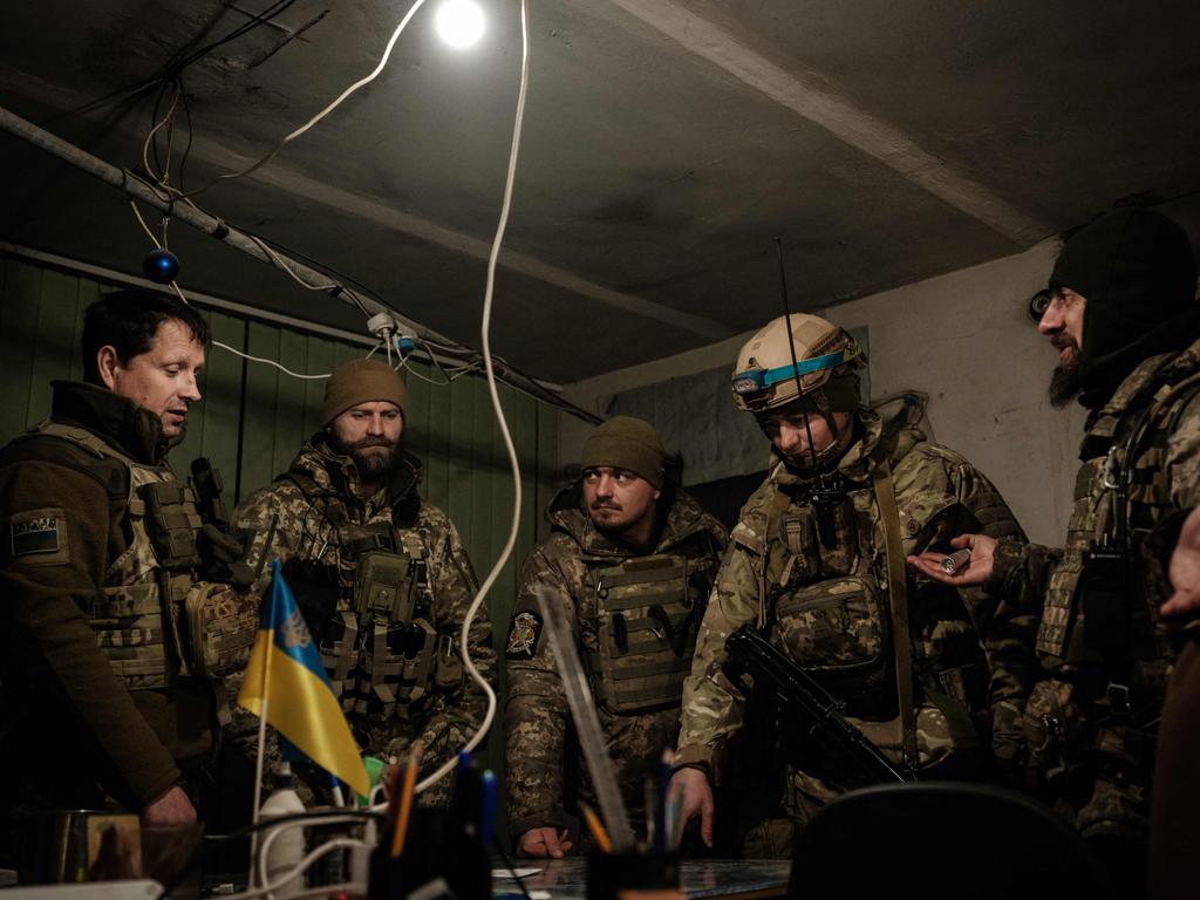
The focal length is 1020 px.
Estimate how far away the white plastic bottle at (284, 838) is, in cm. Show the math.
Opposite edges: (282, 764), (281, 899)
Real size across the line of sight ≈ 17.5 cm
Apparent size = √((282 - 281)² + (899 - 764)²) = 135 px
Distance from the camera = focal length · real size / apparent size = 1020 · 17.5 / 135 = 132.2 cm
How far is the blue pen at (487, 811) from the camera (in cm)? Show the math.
Opposite edges: (489, 769), (488, 844)
Real size across the line of sight ≈ 7.4 cm
Apparent size = √((489 - 488)² + (844 - 769)²) = 75 px
Distance from the camera = focal length · real size / apparent size = 1020 · 7.4 / 75 = 100.6 cm
